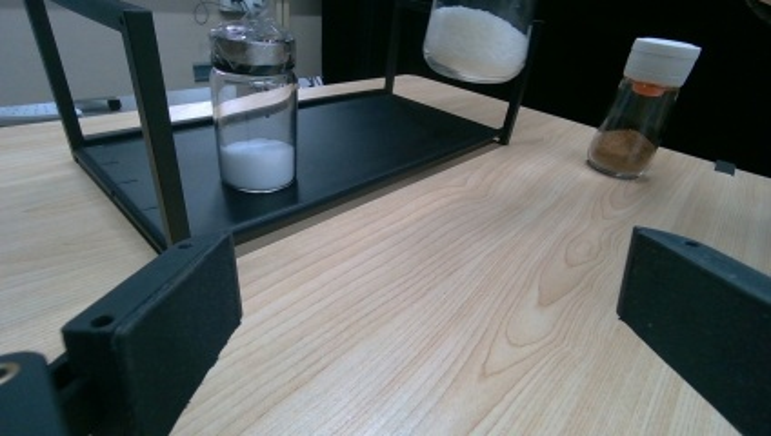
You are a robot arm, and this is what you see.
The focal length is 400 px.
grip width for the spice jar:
50 mm
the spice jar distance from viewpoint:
391 mm
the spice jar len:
143 mm
